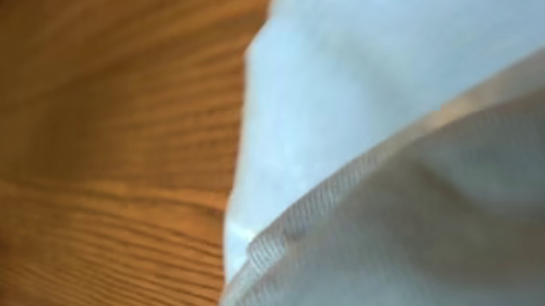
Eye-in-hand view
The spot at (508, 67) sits 15cm from the camera.
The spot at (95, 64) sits 27cm from the camera.
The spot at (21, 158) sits 31cm from the camera.
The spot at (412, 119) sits 15cm from the camera.
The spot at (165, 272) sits 25cm from the camera.
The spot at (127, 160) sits 26cm from the camera.
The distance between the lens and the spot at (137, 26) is 25cm.
